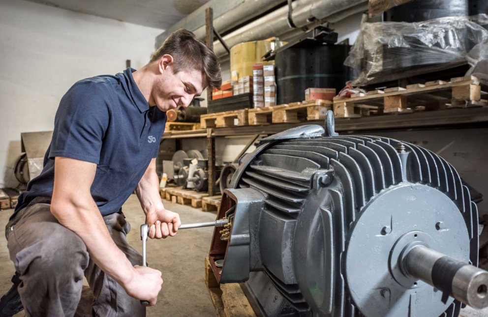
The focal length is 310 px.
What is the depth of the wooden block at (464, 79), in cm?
182.7
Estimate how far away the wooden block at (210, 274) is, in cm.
174.1
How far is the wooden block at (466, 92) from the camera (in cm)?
182.9
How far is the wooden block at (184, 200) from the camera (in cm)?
446.1
